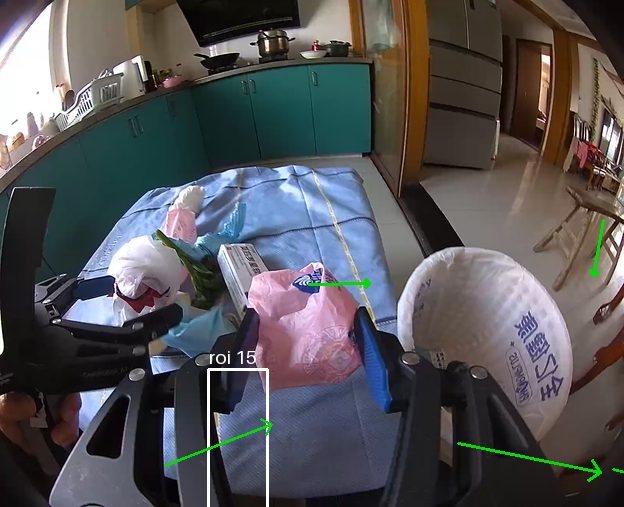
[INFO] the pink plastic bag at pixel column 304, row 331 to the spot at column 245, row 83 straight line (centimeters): 174.2
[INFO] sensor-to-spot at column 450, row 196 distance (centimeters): 127.4
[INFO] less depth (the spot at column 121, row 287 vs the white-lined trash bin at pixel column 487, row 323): spot at column 121, row 287
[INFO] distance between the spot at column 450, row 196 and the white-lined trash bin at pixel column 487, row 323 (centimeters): 120.8
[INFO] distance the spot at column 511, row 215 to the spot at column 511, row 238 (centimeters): 27.0
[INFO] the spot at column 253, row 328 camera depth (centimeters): 10.3
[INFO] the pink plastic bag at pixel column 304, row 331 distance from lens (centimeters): 10.6
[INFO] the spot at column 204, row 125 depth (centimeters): 148.3
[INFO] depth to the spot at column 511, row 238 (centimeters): 97.0
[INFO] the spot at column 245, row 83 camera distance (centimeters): 130.0
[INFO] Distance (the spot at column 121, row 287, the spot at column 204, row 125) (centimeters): 175.6
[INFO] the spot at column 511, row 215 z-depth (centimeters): 111.1
